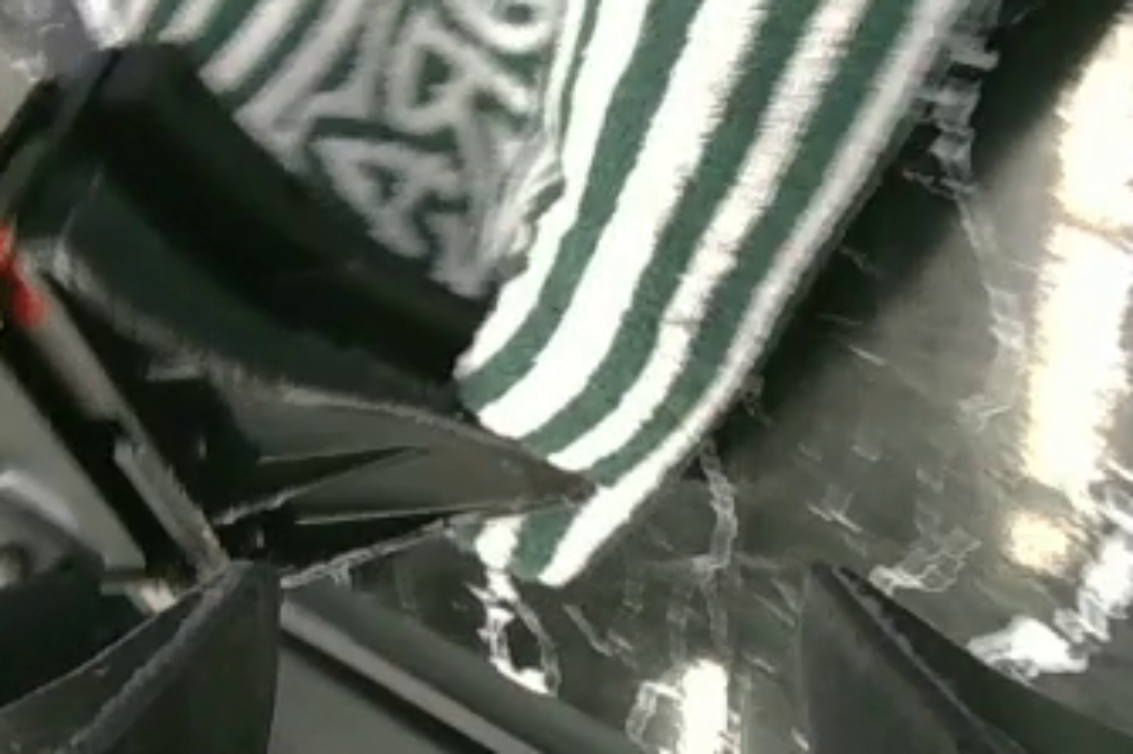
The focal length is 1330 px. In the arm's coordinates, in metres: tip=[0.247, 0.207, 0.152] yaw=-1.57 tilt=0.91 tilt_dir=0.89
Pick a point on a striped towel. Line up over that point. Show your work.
Striped towel: pixel (742, 32)
Spot straight below the gripper: (1082, 333)
Gap right in the picture ≈ -0.034 m
Gap up in the picture ≈ 0.055 m
Picture right, in the arm's axes = (cos(yaw), sin(yaw)) = (cos(-1.57), sin(-1.57)) = (0.001, -1.000)
Picture up, in the arm's axes = (-sin(yaw), cos(yaw)) = (1.000, 0.001)
Move = gap right × picture right + gap up × picture up = -0.034 × (0.001, -1.000) + 0.055 × (1.000, 0.001) = (0.055, 0.034) m
Goal = tip + move = (0.247, 0.207) + (0.055, 0.034) = (0.302, 0.241) m
Distance to move = √(0.055² + 0.034²) = 0.065 m
Lined up before the move (within 0.02 m)? 0.065 ≥ 0.02, so no
